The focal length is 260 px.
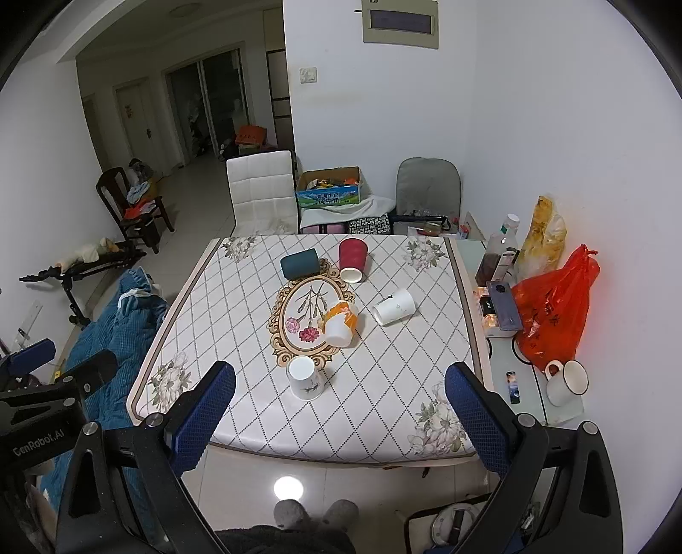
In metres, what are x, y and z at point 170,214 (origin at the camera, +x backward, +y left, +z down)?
(-2.666, 2.058, -0.923)

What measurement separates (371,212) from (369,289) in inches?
30.54

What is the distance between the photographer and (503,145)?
800 millimetres

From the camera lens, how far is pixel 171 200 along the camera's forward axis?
2.97 metres

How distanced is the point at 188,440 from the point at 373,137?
4.998 ft

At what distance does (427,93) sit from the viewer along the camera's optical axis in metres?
1.03

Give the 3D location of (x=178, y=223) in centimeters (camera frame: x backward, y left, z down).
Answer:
(-249.6, 178.7, -74.6)

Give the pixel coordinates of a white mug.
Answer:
(569,382)

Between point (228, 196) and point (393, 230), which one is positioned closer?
point (393, 230)

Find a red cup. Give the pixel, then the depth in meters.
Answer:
(353,259), 0.712 meters

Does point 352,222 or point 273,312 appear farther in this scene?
point 352,222

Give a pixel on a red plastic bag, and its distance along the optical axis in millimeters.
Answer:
[552,305], 456 millimeters

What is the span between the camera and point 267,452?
1.460 ft

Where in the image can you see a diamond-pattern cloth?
(384, 405)

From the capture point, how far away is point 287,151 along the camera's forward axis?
4.170ft

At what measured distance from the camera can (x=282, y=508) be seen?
31.69 inches

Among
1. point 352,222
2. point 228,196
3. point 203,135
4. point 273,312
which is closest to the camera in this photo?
point 273,312

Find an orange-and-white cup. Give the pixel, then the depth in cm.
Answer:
(340,323), 56.5 cm

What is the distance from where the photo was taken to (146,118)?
9.650 feet

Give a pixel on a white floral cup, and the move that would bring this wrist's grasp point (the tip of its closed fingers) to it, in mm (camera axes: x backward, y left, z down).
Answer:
[304,378], offset (-329, 63, 126)

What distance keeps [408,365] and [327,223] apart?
39.54 inches

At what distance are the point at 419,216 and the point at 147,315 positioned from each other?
5.020 ft

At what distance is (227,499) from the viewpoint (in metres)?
0.84
